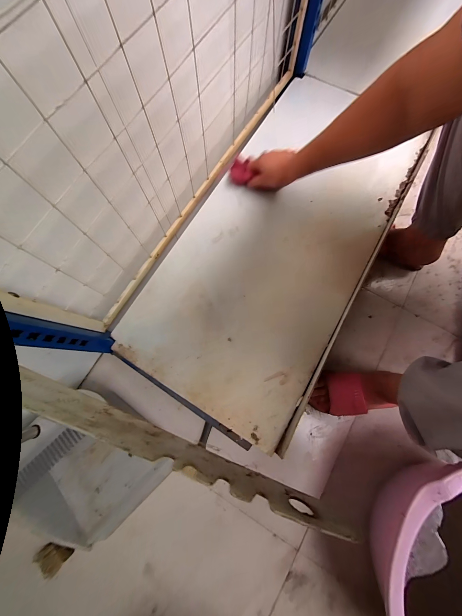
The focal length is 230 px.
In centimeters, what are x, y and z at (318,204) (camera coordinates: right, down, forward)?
(20.7, -24.5, 54.2)

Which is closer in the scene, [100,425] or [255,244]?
[100,425]

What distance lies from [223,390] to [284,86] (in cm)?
81.2

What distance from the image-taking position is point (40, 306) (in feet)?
1.026

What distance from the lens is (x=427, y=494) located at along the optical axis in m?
0.344

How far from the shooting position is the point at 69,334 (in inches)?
13.74

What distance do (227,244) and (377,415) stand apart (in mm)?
522

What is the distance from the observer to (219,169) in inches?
22.36

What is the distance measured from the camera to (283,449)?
1.340 ft

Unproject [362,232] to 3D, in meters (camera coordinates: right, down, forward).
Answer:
(0.301, -0.173, 0.522)

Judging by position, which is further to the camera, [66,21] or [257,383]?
[257,383]

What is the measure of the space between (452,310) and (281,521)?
0.647 metres

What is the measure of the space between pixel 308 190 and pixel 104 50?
44.1 centimetres

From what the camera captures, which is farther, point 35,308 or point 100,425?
point 35,308

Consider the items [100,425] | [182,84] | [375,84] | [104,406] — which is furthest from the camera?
[182,84]

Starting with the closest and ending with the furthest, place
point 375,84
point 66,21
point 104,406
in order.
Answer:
point 104,406
point 66,21
point 375,84

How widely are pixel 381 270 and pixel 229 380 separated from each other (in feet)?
1.672

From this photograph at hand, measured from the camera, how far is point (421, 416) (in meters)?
0.279

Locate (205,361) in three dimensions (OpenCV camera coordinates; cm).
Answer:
(-5.1, 10.8, 45.9)

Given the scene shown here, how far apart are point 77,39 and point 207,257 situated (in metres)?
0.339

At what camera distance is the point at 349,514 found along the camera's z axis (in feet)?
1.727

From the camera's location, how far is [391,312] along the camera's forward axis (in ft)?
1.930

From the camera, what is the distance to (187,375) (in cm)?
45.3
